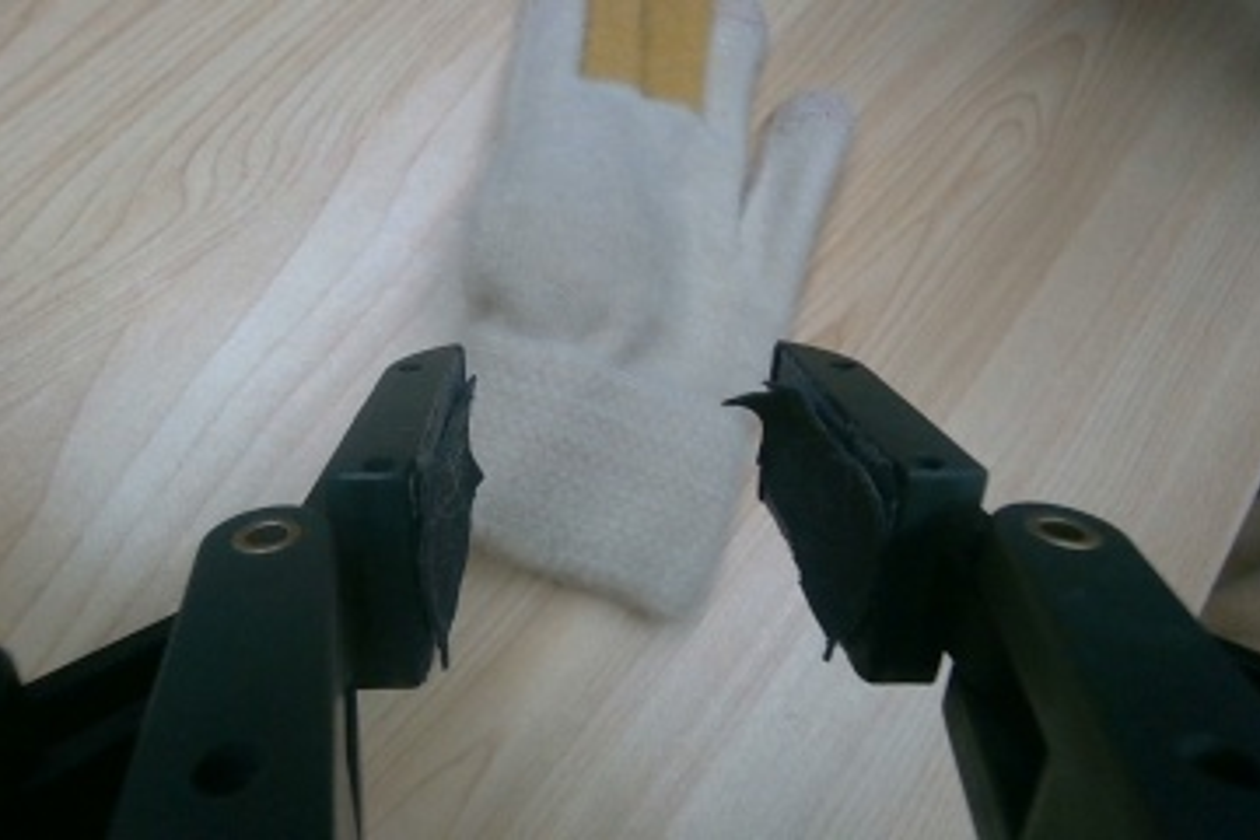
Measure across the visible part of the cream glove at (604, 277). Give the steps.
Physical size ≈ 8.8 cm
Edge pixels: (469, 238), (781, 330)
Size in the image = √((781 - 469)² + (330 - 238)²) = 325 px
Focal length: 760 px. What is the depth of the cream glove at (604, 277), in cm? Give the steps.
Distance = focal length × physical size / size in the image = 760 × 8.8 / 325 = 20.6 cm
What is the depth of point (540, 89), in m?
0.216
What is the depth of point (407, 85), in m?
0.222
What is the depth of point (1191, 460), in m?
0.216
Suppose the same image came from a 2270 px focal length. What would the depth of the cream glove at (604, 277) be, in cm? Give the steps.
Distance = focal length × physical size / size in the image = 2270 × 8.8 / 325 = 61.5 cm
